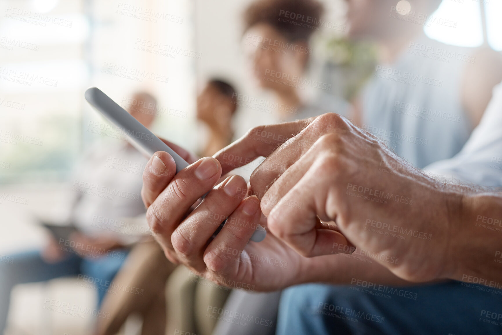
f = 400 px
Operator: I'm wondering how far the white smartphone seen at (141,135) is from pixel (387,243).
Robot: 15.4 cm
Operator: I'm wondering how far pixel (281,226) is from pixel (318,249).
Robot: 3.3 cm
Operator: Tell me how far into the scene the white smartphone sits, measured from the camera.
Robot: 24.8 cm
